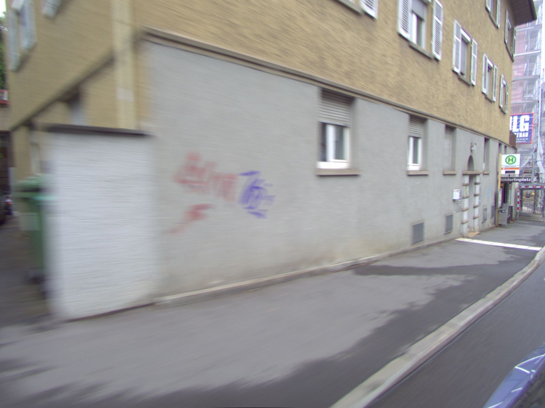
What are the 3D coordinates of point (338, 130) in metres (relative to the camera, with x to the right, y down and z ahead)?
(1.33, -1.45, 6.99)

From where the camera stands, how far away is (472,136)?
12.9m

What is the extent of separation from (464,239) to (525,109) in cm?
2711

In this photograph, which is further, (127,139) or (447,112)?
(447,112)

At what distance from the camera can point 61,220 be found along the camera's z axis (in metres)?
3.20

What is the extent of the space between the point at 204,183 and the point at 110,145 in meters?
1.20

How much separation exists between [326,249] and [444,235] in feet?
20.5

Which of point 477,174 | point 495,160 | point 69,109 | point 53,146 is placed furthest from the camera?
point 495,160

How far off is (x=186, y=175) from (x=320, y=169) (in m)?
2.62

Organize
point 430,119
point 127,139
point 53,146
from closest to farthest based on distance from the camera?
point 53,146 < point 127,139 < point 430,119

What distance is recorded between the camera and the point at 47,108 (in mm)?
7057

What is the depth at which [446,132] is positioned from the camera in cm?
1113

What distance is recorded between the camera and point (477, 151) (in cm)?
1351

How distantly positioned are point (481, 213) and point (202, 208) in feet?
45.5

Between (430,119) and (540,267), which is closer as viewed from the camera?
(540,267)

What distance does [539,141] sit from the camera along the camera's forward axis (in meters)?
30.4

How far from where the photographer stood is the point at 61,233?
10.5 ft

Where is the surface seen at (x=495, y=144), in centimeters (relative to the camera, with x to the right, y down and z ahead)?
(1021, -265, 1612)

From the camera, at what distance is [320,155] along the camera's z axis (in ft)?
22.8

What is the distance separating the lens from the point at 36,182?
342cm

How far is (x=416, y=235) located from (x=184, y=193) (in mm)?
7071

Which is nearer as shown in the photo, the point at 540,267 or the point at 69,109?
the point at 69,109

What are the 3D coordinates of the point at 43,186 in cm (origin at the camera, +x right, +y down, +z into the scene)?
(-237, -18, 336)
